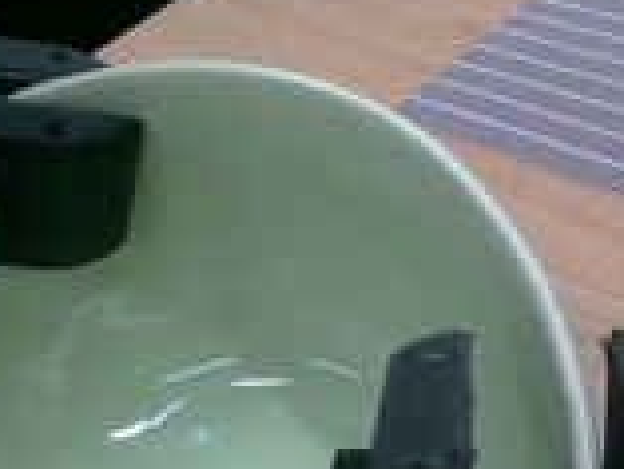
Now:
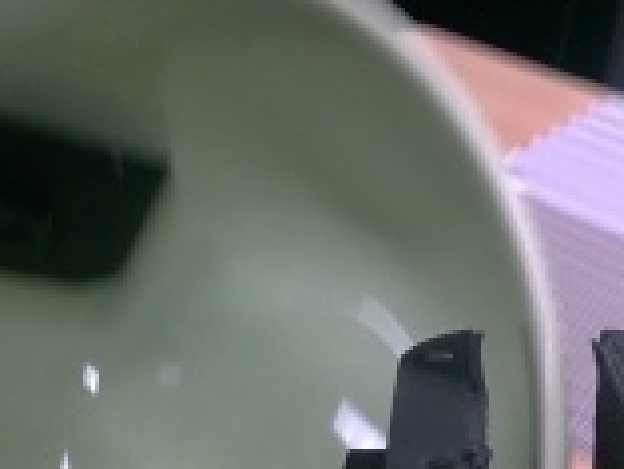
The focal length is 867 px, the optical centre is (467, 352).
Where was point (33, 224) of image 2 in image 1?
moved
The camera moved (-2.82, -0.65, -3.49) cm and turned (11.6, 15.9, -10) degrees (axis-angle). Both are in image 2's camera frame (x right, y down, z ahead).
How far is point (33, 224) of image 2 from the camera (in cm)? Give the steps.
In image 1: it moved, so can't triangulate
Estimated depth ≈ 12.9 cm
